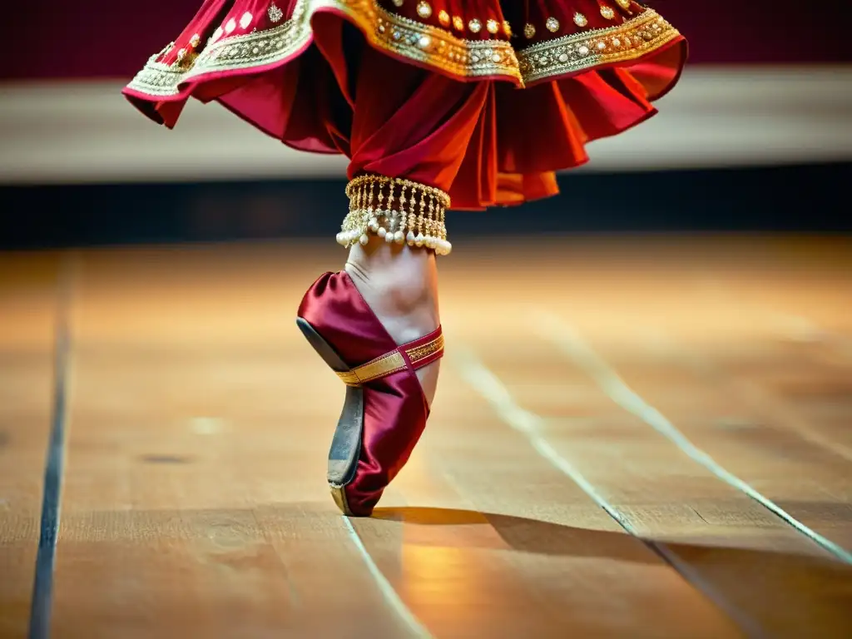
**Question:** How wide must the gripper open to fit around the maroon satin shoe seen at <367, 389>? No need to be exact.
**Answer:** My estimate is 0.1 m.

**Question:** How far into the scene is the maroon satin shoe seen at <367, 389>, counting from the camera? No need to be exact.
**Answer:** Depth: 1.6 m.

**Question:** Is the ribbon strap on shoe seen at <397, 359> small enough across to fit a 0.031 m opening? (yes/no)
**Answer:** Yes.

